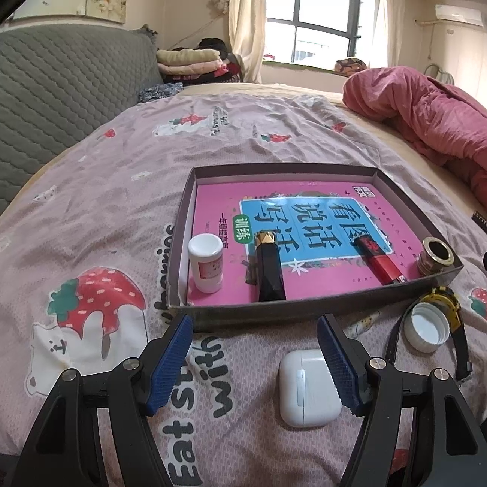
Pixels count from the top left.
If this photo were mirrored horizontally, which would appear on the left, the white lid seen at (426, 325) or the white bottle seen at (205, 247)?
The white lid.
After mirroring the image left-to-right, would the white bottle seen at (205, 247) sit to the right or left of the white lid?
Right.
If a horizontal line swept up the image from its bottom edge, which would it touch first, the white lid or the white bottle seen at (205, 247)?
The white lid.
